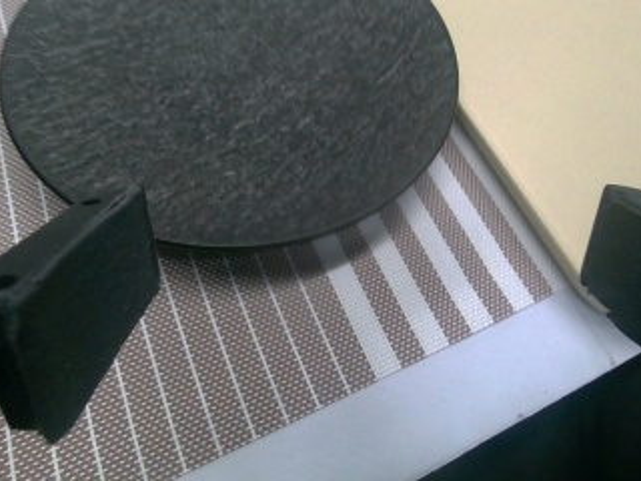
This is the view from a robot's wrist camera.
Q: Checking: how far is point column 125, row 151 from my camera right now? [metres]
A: Estimated at 0.189 m.
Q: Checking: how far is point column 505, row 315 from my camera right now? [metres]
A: Estimated at 0.183 m.
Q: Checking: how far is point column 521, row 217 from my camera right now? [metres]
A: Estimated at 0.204 m.
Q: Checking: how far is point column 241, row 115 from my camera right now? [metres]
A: Estimated at 0.204 m.
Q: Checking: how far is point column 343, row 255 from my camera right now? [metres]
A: Estimated at 0.189 m.
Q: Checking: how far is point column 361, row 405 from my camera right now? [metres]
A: Estimated at 0.165 m.
